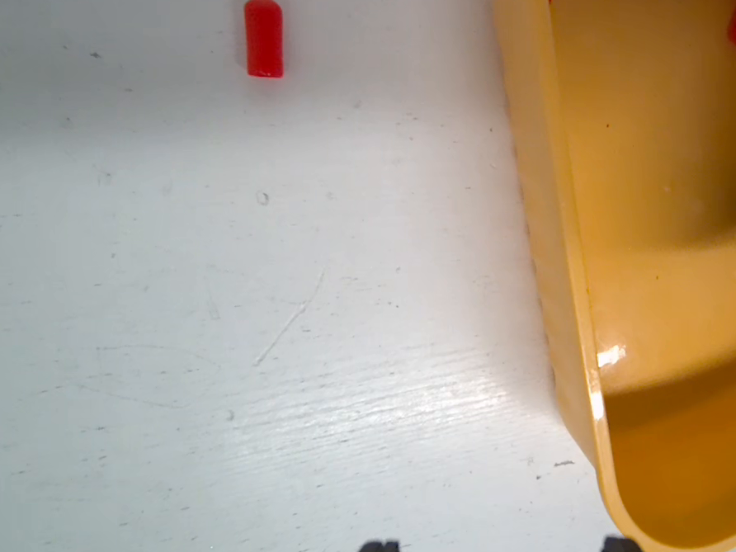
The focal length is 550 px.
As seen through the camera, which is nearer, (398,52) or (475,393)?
(398,52)

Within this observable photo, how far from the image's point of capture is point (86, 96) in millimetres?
199

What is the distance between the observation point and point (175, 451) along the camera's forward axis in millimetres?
227

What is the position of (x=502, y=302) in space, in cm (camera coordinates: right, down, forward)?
(5.7, 1.0, 22.8)

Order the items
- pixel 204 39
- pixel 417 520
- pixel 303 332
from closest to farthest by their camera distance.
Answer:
pixel 204 39
pixel 303 332
pixel 417 520

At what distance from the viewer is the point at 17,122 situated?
7.84 inches

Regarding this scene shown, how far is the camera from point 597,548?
261 millimetres

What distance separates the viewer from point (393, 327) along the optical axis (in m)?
0.226

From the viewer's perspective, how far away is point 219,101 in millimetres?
202

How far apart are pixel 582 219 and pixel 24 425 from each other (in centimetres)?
21.2

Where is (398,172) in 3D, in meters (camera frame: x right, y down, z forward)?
(0.013, -0.037, 0.213)

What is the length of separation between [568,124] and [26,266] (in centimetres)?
19.4

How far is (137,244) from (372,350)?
3.44 inches

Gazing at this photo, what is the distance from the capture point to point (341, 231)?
0.707 ft

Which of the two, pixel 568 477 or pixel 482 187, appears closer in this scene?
pixel 482 187

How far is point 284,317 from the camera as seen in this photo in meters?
0.220

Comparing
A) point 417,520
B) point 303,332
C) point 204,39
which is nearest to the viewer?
point 204,39

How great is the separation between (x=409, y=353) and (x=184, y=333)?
0.081 meters

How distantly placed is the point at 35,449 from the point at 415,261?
0.458 ft

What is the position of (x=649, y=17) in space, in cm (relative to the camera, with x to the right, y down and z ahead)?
(11.6, -10.1, 20.7)

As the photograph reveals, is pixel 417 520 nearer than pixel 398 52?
No

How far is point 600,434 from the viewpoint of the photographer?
167 mm

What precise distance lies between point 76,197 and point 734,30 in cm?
25.9
